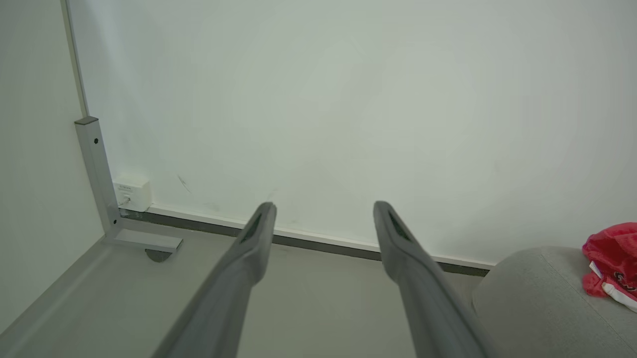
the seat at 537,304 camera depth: 475 mm
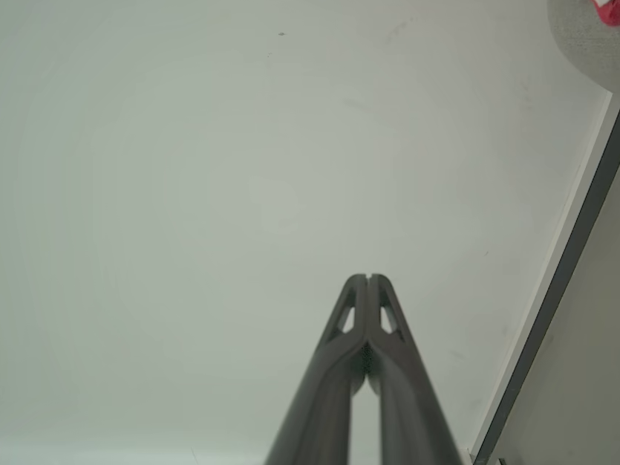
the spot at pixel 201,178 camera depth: 654 mm
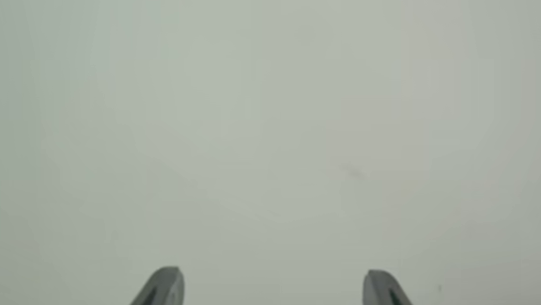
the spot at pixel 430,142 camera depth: 585 mm
